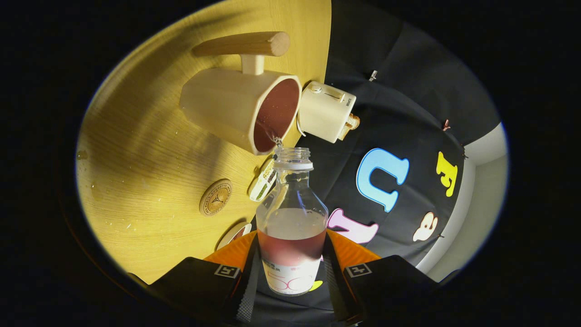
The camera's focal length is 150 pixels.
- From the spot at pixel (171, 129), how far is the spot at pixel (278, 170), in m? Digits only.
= 0.133
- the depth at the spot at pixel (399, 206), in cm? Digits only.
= 62.9
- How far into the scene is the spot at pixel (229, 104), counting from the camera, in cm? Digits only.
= 7.9
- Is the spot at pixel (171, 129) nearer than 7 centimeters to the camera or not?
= no
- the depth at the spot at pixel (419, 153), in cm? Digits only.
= 66.2
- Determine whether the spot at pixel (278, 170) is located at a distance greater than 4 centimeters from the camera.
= yes
